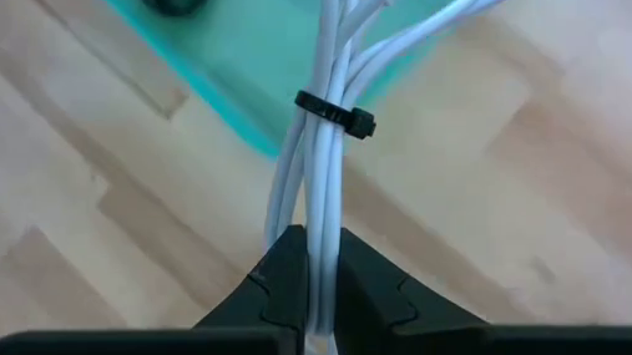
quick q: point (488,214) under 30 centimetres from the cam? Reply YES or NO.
YES.
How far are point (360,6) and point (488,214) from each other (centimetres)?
Somewhere around 13.1 centimetres.
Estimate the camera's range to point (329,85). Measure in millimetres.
Roughly 94 millimetres.
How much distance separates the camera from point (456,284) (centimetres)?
Close to 18.8 centimetres.
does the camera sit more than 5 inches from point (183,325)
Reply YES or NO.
YES.
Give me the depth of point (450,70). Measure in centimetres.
The depth is 20.1 centimetres.
